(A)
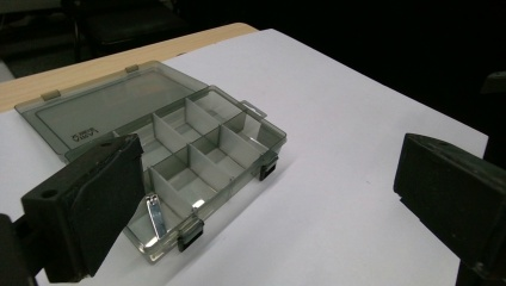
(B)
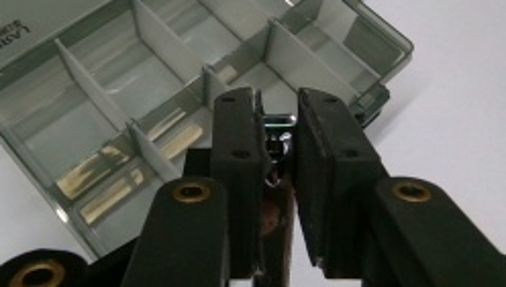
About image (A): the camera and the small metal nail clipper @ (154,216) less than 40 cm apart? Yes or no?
yes

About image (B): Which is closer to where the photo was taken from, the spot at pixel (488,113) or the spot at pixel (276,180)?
spot at pixel (276,180)

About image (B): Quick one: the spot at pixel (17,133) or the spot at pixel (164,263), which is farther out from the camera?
spot at pixel (17,133)

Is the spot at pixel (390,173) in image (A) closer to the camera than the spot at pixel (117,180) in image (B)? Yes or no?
no

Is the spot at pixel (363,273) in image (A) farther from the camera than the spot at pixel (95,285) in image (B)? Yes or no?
yes

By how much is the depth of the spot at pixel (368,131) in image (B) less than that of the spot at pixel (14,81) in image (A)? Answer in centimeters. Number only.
9.7

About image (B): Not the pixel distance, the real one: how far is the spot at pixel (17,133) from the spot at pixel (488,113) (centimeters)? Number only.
28.3

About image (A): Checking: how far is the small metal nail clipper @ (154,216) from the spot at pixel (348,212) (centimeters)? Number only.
21.3

